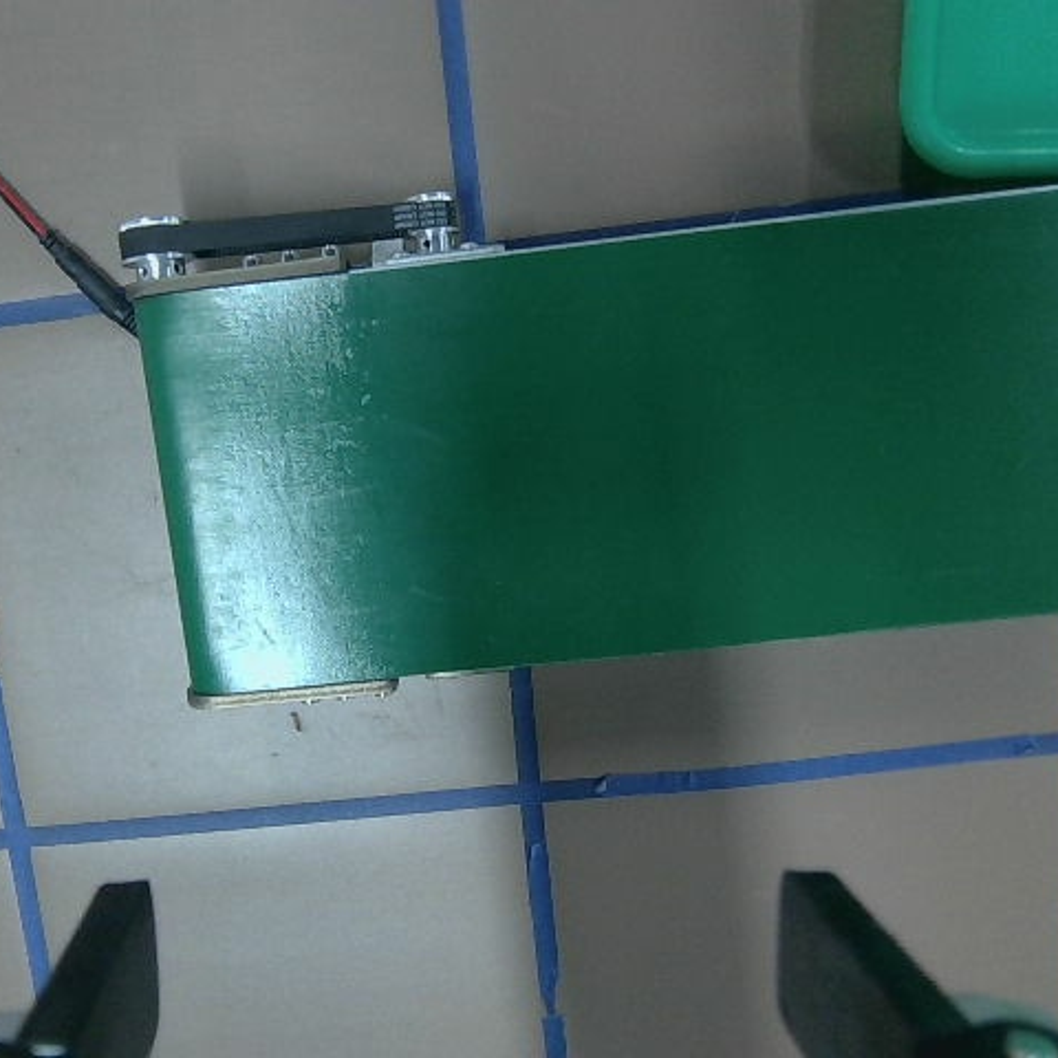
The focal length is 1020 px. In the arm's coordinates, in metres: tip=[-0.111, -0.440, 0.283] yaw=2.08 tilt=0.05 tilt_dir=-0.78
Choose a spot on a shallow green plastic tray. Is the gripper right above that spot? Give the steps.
Shallow green plastic tray: at (986, 65)
Going straight down, the gripper lands at: (442, 614)
Error right in the picture ≈ 0.218 m
Error up in the picture ≈ 0.205 m
Picture right, in the arm's axes = (cos(yaw), sin(yaw)) = (cos(2.08), sin(2.08)) = (-0.487, 0.873)
Picture up, in the arm's axes = (-sin(yaw), cos(yaw)) = (-0.873, -0.487)
Move = error right × picture right + error up × picture up = 0.218 × (-0.487, 0.873) + 0.205 × (-0.873, -0.487) = (-0.285, 0.090) m
Goal = tip + move = (-0.111, -0.440) + (-0.285, 0.090) = (-0.396, -0.350) m
Length of the move = √((-0.285)² + 0.090²) = 0.299 m
Lined up (within 0.02 m)? 0.299 ≥ 0.02, so no
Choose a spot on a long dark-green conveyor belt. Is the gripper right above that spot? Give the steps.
Long dark-green conveyor belt: at (781, 428)
Going straight down, the gripper lands at: (442, 614)
Error right in the picture ≈ 0.120 m
Error up in the picture ≈ 0.066 m
Picture right, in the arm's axes = (cos(yaw), sin(yaw)) = (cos(2.08), sin(2.08)) = (-0.487, 0.873)
Picture up, in the arm's axes = (-sin(yaw), cos(yaw)) = (-0.873, -0.487)
Move = error right × picture right + error up × picture up = 0.120 × (-0.487, 0.873) + 0.066 × (-0.873, -0.487) = (-0.116, 0.073) m
Goal = tip + move = (-0.111, -0.440) + (-0.116, 0.073) = (-0.227, -0.367) m
Length of the move = √((-0.116)² + 0.073²) = 0.137 m
Lined up (within 0.02 m)? 0.137 ≥ 0.02, so no
